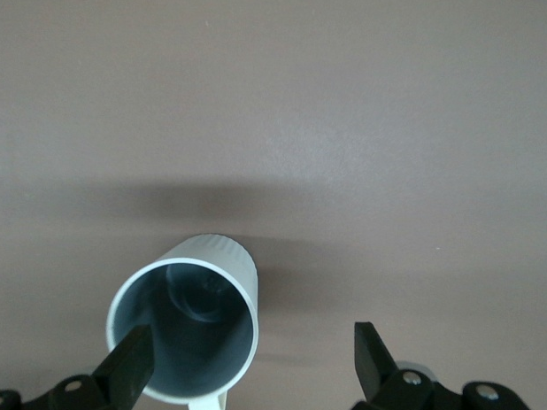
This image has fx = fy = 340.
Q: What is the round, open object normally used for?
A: Holding drinks
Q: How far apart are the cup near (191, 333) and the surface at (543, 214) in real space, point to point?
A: About 29.7 centimeters, straight-line.
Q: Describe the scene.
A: A white mug with a dark interior lies on a plain grey-beige surface, with its open end and handle toward the bottom of the photo. Two black gripper fingers reach in from the bottom corners, the left one overlapping the mug.
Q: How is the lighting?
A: It is fairly dim, with soft shadows on the surface and a faint sheen near the middle.
